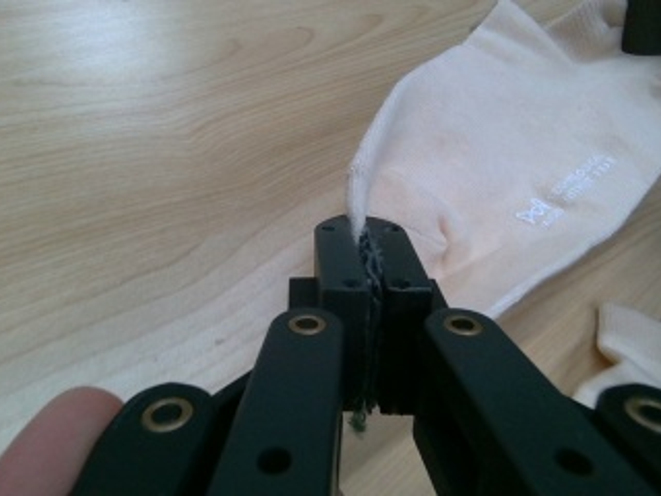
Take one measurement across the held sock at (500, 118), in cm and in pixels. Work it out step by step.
Actual size ≈ 8.4 cm
Opposite edges: (434, 58), (621, 226)
Size in pixels = √((621 − 434)² + (226 − 58)²) = 251 px
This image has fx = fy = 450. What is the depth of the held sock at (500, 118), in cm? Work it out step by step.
Distance from the camera = focal length × actual size / size in pixels = 450 × 8.4 / 251 = 15.1 cm
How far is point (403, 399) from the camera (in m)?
0.09
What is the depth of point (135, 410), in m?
0.06
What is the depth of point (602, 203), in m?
0.15
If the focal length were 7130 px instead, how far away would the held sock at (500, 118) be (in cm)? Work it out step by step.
Distance from the camera = focal length × actual size / size in pixels = 7130 × 8.4 / 251 = 238.6 cm
